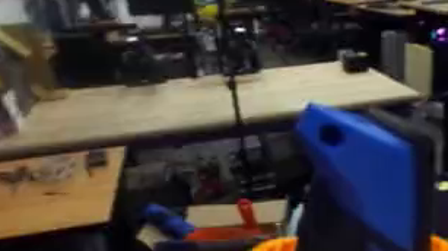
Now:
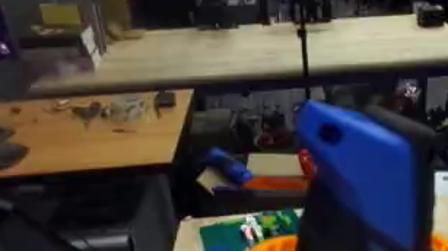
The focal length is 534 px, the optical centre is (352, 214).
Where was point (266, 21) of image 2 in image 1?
[194, 74]
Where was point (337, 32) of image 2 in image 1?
[267, 82]
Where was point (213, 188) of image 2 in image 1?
[155, 244]
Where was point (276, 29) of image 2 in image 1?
[205, 82]
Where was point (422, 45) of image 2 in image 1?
[350, 90]
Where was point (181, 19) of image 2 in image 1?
[107, 77]
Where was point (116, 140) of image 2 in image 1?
[46, 203]
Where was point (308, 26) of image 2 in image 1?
[237, 78]
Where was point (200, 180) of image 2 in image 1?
[140, 237]
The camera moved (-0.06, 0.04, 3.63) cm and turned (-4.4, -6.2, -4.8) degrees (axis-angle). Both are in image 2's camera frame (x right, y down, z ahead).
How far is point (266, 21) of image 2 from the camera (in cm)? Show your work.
Match in image 1: (194, 74)
Lens distortion: small
With the camera's turn undone = (194, 74) rotated by (4.4, 6.2, 4.8) degrees = (266, 23)
Parallax in y = 23 - 21 = 2 px, too small to triangulate
Estimated depth ≈ 372.6 cm
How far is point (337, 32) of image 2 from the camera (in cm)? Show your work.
Match in image 1: (267, 82)
Lens distortion: small
With the camera's turn undone = (267, 82) rotated by (4.4, 6.2, 4.8) degrees = (337, 35)
Parallax in y = 35 - 32 = 3 px, too small to triangulate
Estimated depth ≈ 308.1 cm
